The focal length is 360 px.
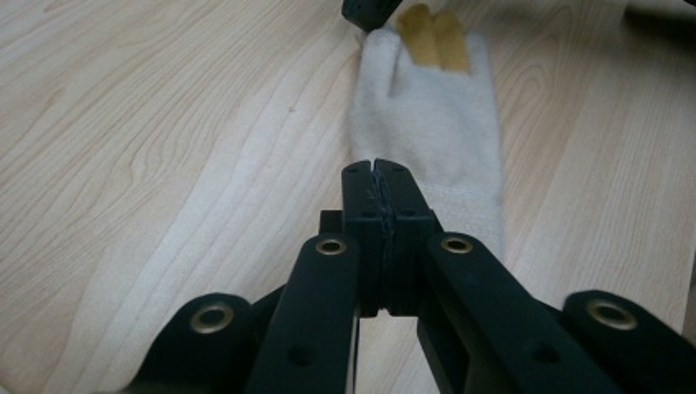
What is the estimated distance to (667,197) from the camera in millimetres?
207

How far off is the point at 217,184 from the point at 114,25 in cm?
14.6

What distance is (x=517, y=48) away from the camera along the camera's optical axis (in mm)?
254

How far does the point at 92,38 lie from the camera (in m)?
0.231

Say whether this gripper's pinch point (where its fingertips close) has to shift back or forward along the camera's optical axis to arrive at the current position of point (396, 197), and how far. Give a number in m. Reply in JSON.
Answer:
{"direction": "back", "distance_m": 0.021}

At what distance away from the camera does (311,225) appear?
0.184 meters

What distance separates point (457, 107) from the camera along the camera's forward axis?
0.198 meters

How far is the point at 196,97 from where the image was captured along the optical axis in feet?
0.706

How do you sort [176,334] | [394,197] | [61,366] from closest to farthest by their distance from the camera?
[176,334] → [394,197] → [61,366]

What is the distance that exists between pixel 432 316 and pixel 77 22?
0.292 m

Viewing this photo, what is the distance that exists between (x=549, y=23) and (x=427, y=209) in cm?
26.2

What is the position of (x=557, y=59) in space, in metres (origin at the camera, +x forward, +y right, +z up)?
(0.251, 0.148, 0.098)

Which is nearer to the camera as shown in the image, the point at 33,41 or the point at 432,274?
the point at 432,274

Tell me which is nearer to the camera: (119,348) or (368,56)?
(119,348)

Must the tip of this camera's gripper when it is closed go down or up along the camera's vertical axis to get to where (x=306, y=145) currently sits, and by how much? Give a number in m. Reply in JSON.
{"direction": "up", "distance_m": 0.037}

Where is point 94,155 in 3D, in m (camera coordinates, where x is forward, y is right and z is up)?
(0.194, -0.139, 0.023)

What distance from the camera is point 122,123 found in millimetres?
204

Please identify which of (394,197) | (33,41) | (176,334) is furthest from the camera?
(33,41)

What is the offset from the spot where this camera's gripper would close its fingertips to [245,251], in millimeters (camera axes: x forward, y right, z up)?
(63, -60, -20)

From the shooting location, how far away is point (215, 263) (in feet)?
0.566

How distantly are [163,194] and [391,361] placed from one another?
14.1 centimetres

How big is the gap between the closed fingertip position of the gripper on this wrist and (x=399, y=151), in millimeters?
77

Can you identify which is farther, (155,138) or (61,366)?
(155,138)

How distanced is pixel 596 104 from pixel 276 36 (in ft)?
0.720

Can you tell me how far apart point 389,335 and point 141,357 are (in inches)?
4.30

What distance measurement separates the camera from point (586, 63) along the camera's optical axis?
9.92 inches

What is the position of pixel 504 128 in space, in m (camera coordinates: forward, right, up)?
(0.220, 0.097, 0.042)
